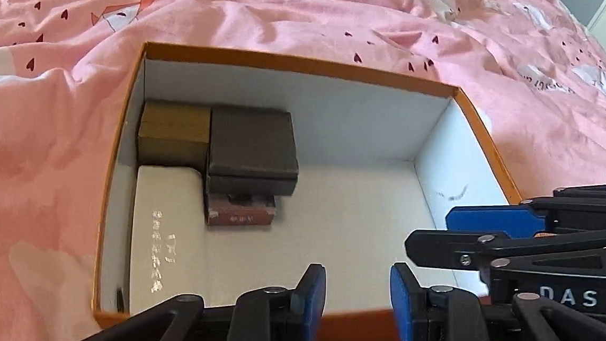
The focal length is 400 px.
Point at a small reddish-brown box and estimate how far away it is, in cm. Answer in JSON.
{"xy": [240, 216], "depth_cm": 31.6}
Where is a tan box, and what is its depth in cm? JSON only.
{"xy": [175, 131], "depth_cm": 28.9}
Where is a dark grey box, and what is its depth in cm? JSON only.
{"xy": [252, 148], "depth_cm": 31.0}
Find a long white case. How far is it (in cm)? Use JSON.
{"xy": [166, 227], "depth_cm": 26.7}
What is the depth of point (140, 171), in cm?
28.3
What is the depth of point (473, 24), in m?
0.813
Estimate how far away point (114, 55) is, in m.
0.339
